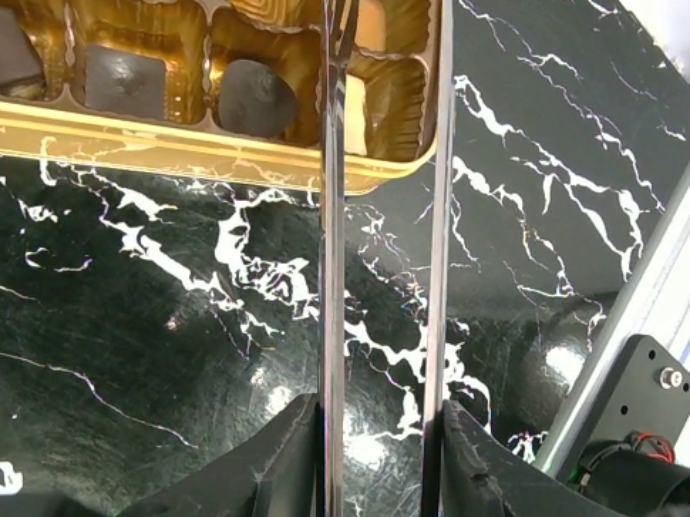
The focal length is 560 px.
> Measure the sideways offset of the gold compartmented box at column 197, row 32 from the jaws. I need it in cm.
Left 7.4 centimeters.
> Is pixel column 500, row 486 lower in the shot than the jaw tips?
Yes.
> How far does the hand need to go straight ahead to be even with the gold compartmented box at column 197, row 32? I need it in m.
0.149 meters.
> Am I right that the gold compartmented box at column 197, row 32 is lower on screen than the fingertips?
No.
